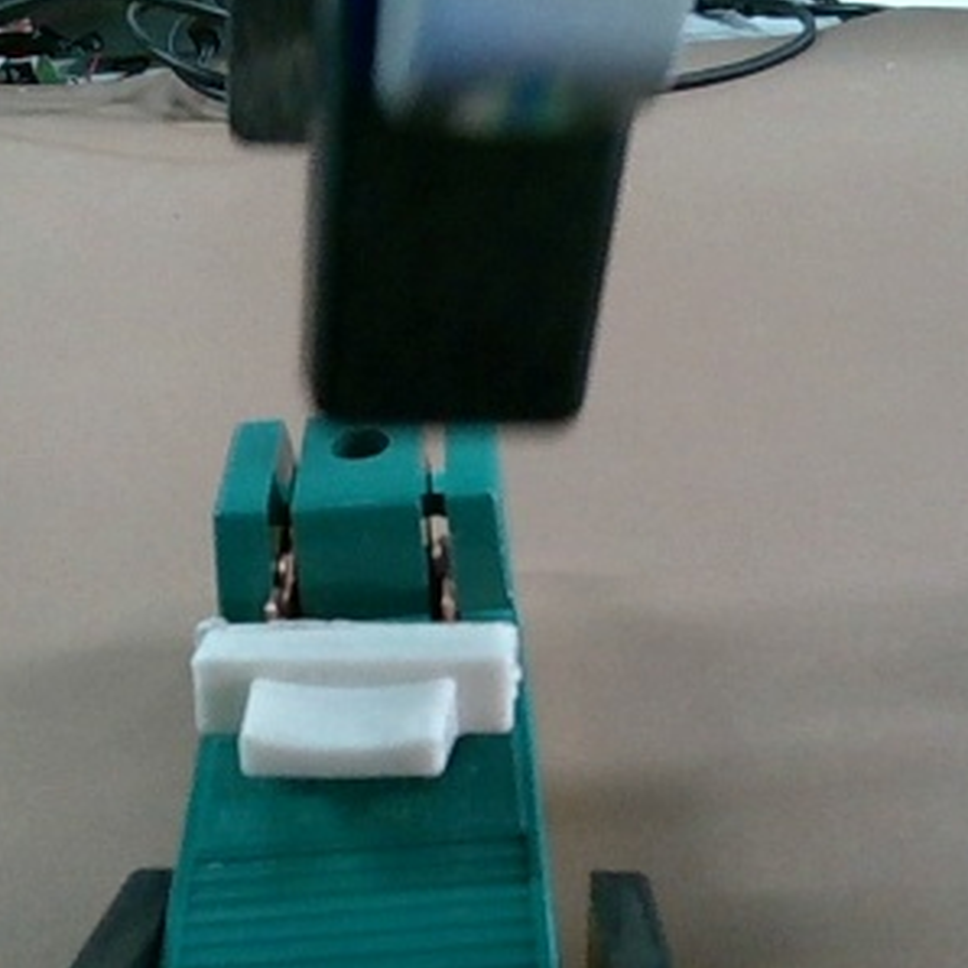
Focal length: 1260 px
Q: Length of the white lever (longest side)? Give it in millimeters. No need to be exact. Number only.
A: 38
